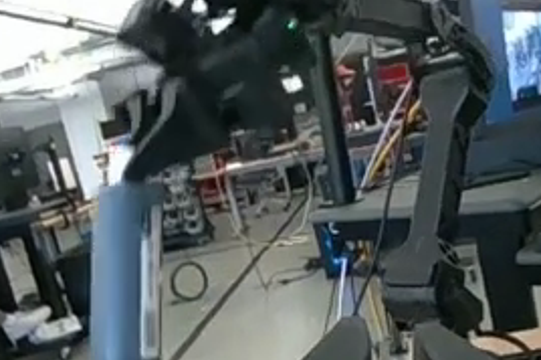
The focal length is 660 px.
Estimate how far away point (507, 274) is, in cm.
100.4
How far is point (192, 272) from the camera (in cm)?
532.1
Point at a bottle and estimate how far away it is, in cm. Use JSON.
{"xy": [126, 284], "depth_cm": 43.7}
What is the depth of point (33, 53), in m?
5.094
